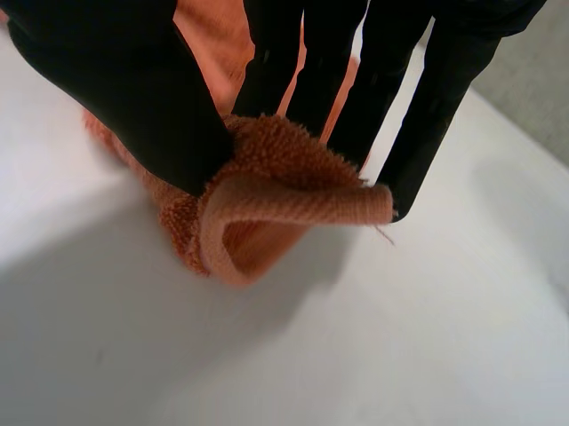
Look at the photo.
How far is pixel (508,304) from where the picture was taken? -> 0.216 meters.
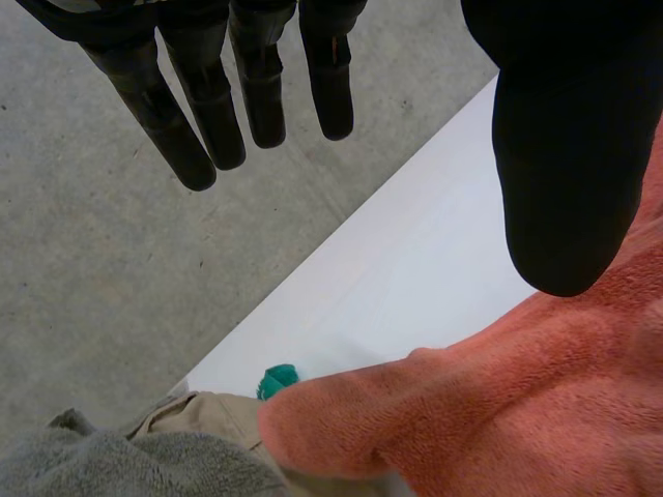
How far is pixel (295,137) from where the picture was taken? -> 0.597 meters.
